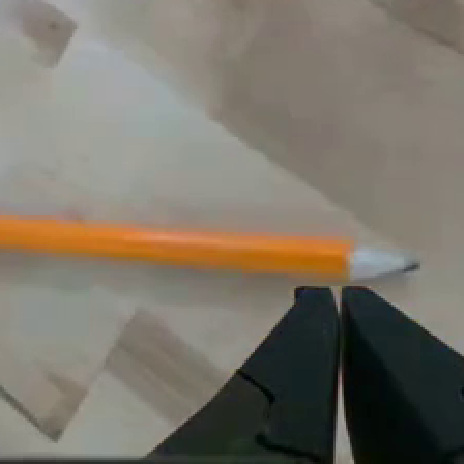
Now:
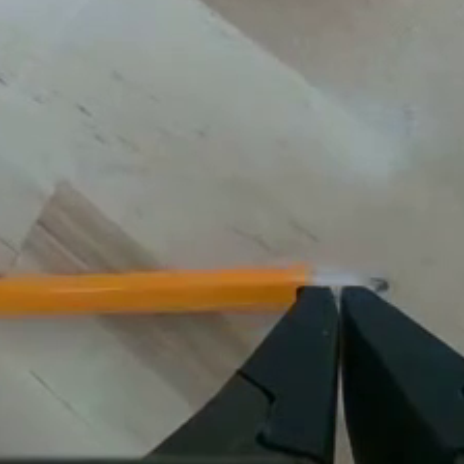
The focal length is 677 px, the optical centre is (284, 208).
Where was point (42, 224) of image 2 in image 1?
[121, 345]
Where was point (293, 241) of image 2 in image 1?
hidden
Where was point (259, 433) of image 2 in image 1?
on the gripper
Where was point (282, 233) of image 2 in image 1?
hidden
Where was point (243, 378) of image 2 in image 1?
on the gripper
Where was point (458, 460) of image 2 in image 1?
on the gripper
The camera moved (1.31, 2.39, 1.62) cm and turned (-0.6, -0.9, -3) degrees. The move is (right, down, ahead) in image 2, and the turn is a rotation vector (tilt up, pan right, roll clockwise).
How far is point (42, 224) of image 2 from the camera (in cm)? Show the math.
Same point in image 1: (121, 345)
Lens distortion: small
Without the rotation = (121, 345) rotated by (0.6, 0.9, 3) degrees = (126, 329)
Disparity in y = 329 - 224 = 105 px
Pixels from centre = 329 - 208 = 121 px
Depth = (focal length * move down - pixels from centre * move ahead) / disparity = (677 * 2.39 - 121 * 1.62) / 105 = (1618.03 - 196.02) / 105 = 1422.01 / 105 = 13.5 cm
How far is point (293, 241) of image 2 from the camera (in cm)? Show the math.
Same point in image 1: hidden, so can't triangulate
Depth by eye ~ 11.8 cm
